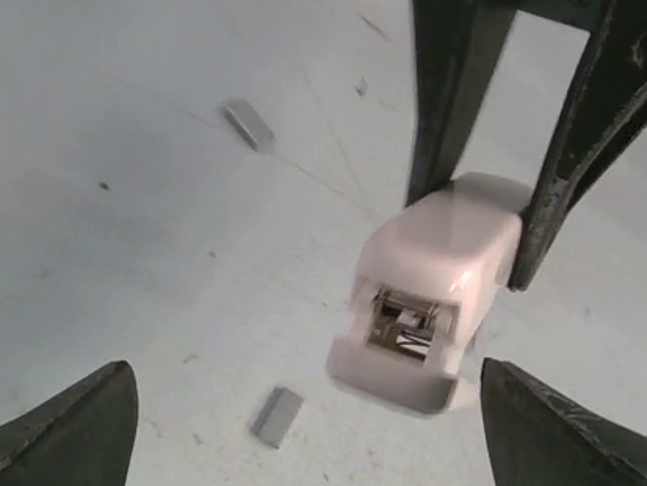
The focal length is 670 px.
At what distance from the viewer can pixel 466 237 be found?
6.14 inches

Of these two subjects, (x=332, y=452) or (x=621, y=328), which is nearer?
(x=332, y=452)

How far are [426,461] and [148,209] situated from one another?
0.608 feet

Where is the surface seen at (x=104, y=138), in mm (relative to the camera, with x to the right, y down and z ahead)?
(-110, -52, 340)

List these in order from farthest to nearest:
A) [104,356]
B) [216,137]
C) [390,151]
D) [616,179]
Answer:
[616,179] > [390,151] > [216,137] > [104,356]

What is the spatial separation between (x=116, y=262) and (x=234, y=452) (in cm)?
10.5

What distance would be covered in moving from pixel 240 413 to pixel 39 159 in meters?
0.15

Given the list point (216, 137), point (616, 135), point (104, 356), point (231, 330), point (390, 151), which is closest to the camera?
point (616, 135)

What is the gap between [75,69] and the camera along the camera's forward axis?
34.9 cm

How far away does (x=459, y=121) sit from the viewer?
189 millimetres

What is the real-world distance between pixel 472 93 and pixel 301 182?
0.18 metres

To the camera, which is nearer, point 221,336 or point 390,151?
point 221,336

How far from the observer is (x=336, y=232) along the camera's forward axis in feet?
1.18

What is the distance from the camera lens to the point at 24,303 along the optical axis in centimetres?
29.9

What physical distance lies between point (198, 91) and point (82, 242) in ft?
0.34

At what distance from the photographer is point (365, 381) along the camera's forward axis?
14.6cm

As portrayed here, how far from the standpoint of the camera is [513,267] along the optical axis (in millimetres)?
194

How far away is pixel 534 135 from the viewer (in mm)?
425

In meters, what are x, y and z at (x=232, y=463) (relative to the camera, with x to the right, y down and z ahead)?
(-0.041, 0.100, 0.299)

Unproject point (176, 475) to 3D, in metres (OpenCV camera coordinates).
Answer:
(-0.065, 0.103, 0.290)

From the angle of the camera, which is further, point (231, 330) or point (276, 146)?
point (276, 146)

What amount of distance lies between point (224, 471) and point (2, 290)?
128 mm

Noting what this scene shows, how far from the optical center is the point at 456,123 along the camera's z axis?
188 mm
